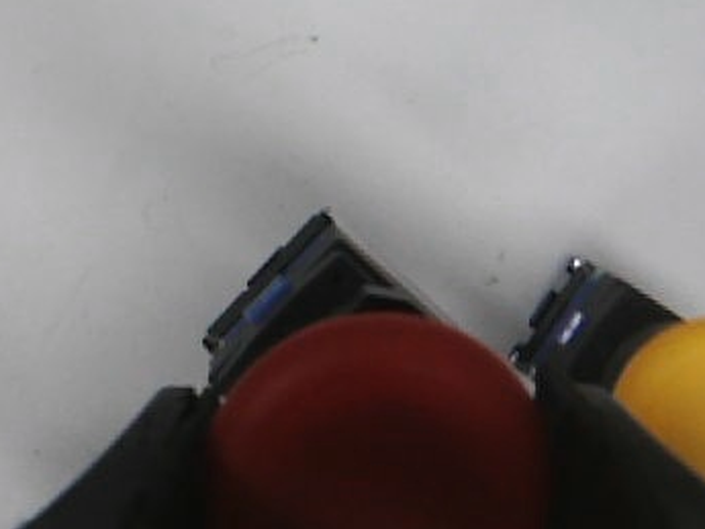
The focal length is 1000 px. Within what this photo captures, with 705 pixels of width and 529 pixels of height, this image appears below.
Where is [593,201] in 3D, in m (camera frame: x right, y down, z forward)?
(0.058, -0.015, 0.239)

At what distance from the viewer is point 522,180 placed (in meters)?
0.238

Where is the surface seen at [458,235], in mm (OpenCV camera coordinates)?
(25, -7, 239)

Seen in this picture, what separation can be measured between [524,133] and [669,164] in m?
0.036

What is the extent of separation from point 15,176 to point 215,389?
123 millimetres

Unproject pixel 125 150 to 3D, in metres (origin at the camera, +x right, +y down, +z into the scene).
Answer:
(-0.053, -0.027, 0.233)

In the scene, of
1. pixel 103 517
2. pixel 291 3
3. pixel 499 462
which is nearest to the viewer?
pixel 103 517

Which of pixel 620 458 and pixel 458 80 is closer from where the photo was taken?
pixel 620 458

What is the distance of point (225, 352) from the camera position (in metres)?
0.156

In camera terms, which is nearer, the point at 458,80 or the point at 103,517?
the point at 103,517

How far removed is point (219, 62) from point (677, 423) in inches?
5.06

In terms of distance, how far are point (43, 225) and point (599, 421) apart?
161mm

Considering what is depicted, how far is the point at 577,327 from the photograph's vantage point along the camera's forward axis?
0.688 ft

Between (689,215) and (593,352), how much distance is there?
0.185 feet

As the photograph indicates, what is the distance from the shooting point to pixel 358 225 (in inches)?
9.35

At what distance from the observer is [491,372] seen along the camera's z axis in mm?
112

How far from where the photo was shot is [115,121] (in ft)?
0.760

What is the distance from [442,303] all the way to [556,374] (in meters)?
0.114

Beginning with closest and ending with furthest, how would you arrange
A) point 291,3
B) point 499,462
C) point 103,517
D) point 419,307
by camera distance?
point 103,517
point 499,462
point 419,307
point 291,3

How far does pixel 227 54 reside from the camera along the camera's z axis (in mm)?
231

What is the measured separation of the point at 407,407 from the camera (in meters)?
0.108

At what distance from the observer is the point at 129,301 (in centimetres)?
23.7

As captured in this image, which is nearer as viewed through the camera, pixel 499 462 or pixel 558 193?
pixel 499 462
